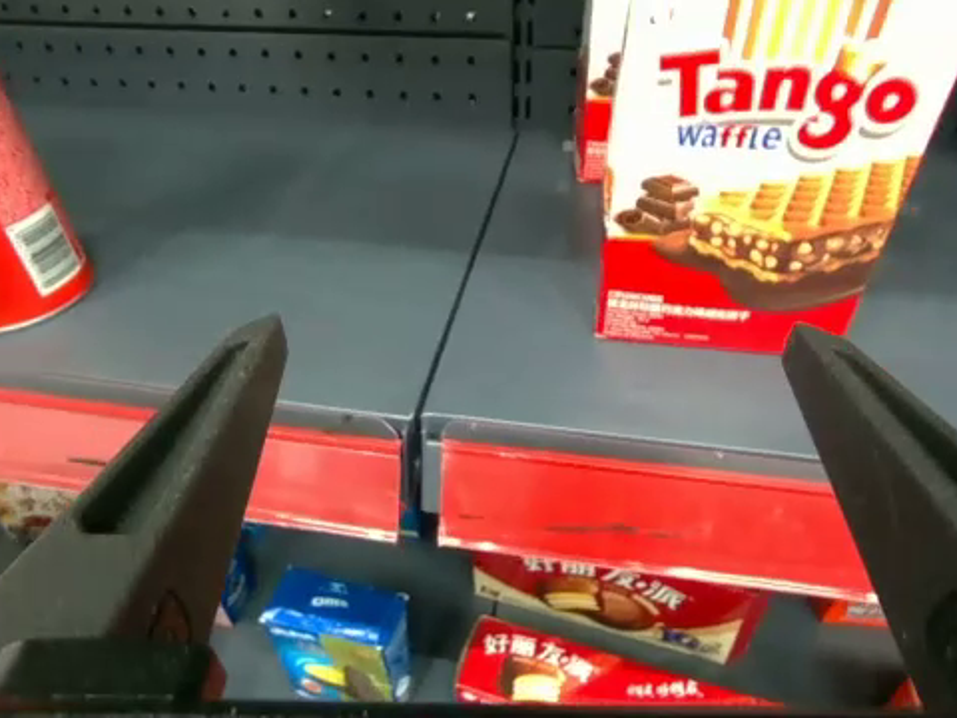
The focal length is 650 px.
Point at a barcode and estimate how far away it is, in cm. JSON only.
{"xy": [42, 250], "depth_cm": 29.0}
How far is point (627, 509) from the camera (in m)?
0.235
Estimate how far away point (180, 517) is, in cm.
7.9
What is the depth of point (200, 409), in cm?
9.7
